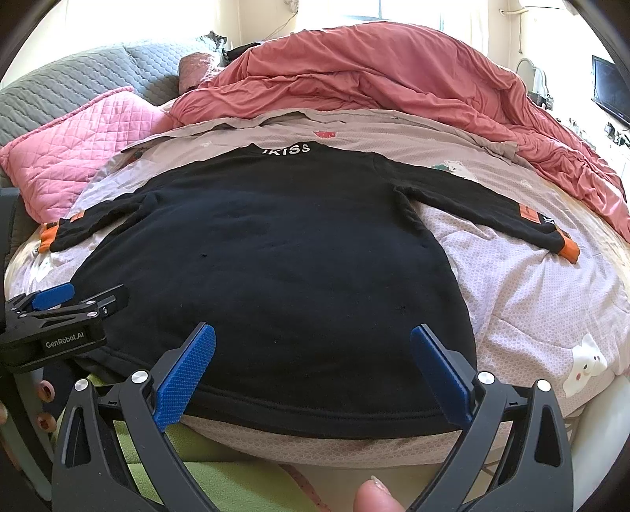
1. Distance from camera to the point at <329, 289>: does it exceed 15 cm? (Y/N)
Y
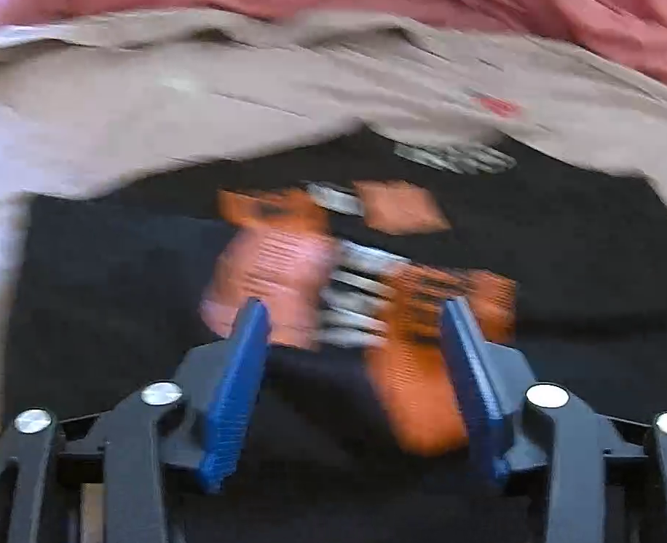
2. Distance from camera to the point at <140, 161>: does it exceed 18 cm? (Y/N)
Y
